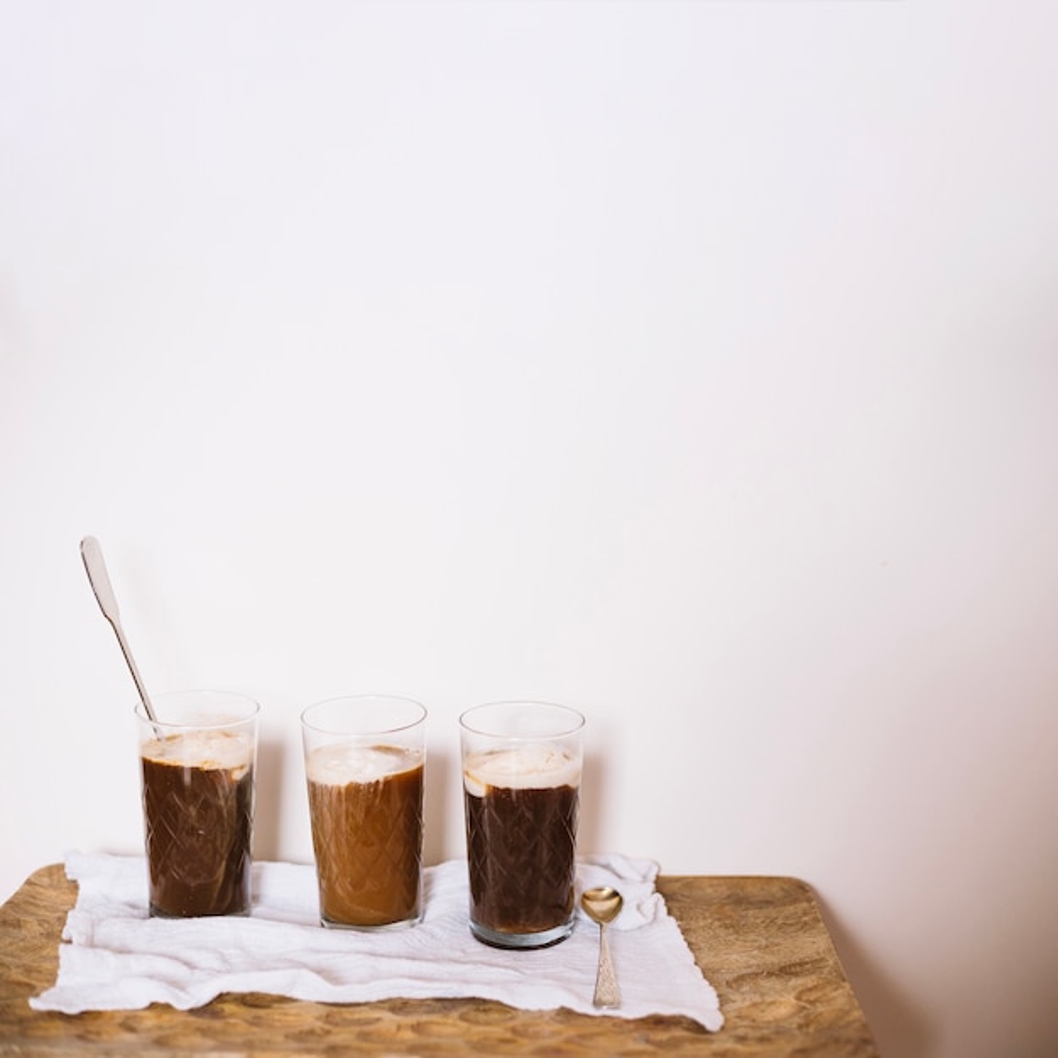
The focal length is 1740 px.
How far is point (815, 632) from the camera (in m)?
1.030
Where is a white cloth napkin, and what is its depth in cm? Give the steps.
Position in the image: (360, 959)
Edges: (66, 943), (695, 964)
Size in pixels = √((695 − 66)² + (964 − 943)²) = 629 px
Actual size ≈ 33.2 cm
Distance from the camera = focal length × actual size / size in pixels = 1740 × 33.2 / 629 = 91.8 cm
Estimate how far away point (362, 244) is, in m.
1.004
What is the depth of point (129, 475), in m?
1.021
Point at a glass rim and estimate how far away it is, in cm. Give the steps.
Position in the image: (364, 702)
Edges: (301, 719), (428, 714)
Size in pixels = √((428 − 301)² + (719 − 714)²) = 127 px
Actual size ≈ 7.3 cm
Distance from the camera = focal length × actual size / size in pixels = 1740 × 7.3 / 127 = 100.0 cm
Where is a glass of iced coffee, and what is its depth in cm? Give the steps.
Position in the image: (521, 820)
Edges: (521, 702), (521, 947)
Size in pixels = 947 − 702 = 245 px
Actual size ≈ 13.2 cm
Distance from the camera = focal length × actual size / size in pixels = 1740 × 13.2 / 245 = 93.7 cm
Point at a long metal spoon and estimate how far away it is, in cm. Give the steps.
Position in the image: (112, 610)
Edges: (85, 538), (152, 722)
Size in pixels = √((152 − 85)² + (722 − 538)²) = 196 px
Actual size ≈ 10.9 cm
Distance from the camera = focal length × actual size / size in pixels = 1740 × 10.9 / 196 = 96.8 cm
